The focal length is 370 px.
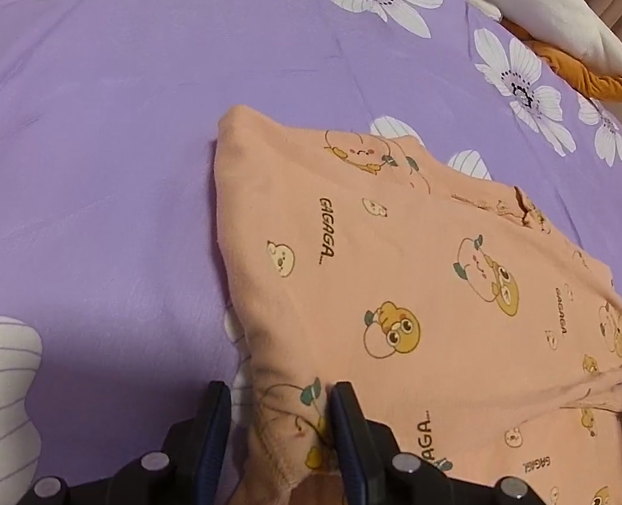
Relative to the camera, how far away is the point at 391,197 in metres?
0.19

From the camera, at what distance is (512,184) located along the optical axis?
0.28 meters

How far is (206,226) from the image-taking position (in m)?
0.14

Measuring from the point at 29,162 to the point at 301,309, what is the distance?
14.0cm

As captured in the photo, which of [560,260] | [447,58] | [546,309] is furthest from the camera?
[447,58]

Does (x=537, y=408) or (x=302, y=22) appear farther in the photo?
(x=302, y=22)

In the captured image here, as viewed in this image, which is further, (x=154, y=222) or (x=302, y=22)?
(x=302, y=22)

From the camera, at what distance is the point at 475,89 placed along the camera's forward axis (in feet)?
1.26

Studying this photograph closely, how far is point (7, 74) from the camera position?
0.496 feet

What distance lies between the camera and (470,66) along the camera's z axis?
442 millimetres

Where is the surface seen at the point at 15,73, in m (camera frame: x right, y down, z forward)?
(-0.179, -0.123, 0.153)

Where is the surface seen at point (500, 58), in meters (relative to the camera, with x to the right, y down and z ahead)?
(0.318, -0.334, 0.493)

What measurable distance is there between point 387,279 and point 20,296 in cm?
14.5

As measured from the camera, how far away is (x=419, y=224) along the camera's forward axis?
7.17 inches

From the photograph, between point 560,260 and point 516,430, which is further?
point 560,260

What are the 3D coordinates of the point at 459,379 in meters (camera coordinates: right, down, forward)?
(0.065, 0.052, 0.141)

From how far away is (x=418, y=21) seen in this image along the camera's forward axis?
0.45m

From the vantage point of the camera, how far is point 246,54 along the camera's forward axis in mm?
234

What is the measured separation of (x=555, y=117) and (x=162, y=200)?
26.07 inches

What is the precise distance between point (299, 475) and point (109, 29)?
0.29m

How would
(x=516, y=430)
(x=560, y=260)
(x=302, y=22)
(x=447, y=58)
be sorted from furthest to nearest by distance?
(x=447, y=58) → (x=302, y=22) → (x=560, y=260) → (x=516, y=430)

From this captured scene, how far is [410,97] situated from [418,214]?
6.00 inches

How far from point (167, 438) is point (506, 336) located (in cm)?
16.3
